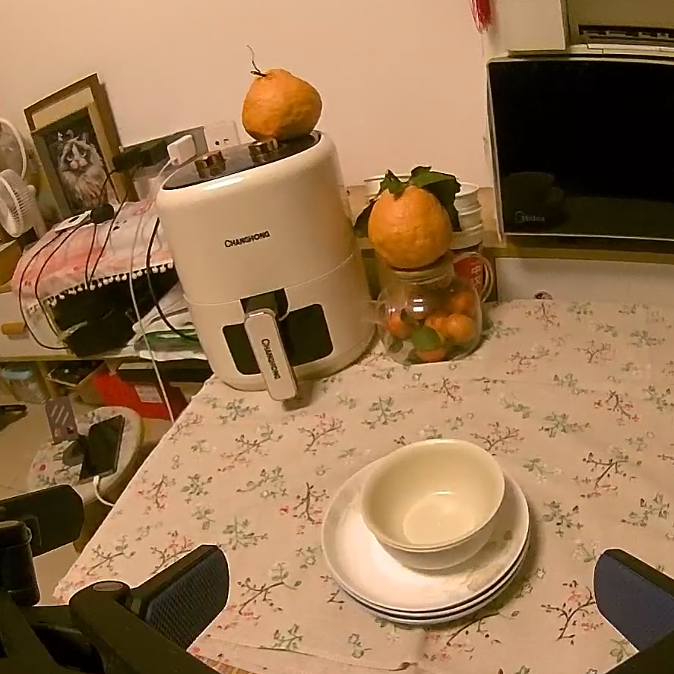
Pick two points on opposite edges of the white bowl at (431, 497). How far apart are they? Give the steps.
Real size ≈ 11.4 cm
Opposite edges: (363, 483), (498, 509)
Size in the image = √((498 - 363)² + (509 - 483)²) = 137 px
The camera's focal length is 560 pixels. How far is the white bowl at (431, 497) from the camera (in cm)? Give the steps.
Distance from the camera = focal length × real size / size in the image = 560 × 11.4 / 137 = 46.6 cm
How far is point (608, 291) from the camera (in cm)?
78.4
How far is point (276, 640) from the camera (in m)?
0.436
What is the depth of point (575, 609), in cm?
42.7
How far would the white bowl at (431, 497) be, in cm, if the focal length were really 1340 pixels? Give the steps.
Distance from the camera = focal length × real size / size in the image = 1340 × 11.4 / 137 = 111.5 cm
